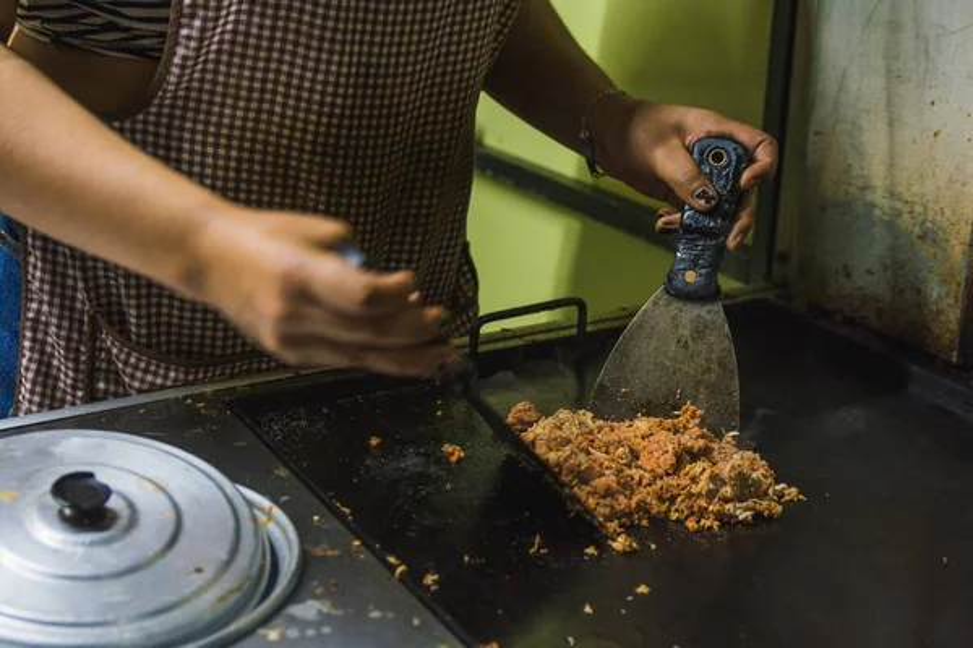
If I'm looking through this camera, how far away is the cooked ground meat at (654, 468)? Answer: 4 ft.
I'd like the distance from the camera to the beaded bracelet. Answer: 5 ft.
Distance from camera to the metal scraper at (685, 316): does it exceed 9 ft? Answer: No.
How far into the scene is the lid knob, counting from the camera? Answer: 3 ft.
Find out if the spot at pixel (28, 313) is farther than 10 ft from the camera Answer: No.
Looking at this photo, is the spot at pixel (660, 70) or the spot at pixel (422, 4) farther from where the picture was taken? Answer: The spot at pixel (660, 70).
